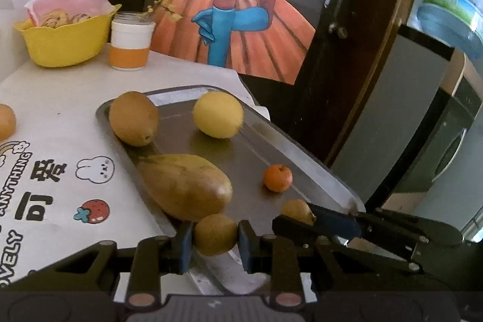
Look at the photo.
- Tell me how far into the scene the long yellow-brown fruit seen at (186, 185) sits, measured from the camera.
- 7.0 inches.
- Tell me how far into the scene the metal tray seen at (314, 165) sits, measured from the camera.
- 11.3 inches.
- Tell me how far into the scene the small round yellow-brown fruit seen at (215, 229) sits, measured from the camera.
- 5.2 inches.
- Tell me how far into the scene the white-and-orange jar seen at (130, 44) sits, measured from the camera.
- 15.8 inches.
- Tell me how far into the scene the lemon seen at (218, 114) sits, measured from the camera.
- 10.9 inches.
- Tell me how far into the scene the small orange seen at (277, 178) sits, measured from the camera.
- 9.6 inches.
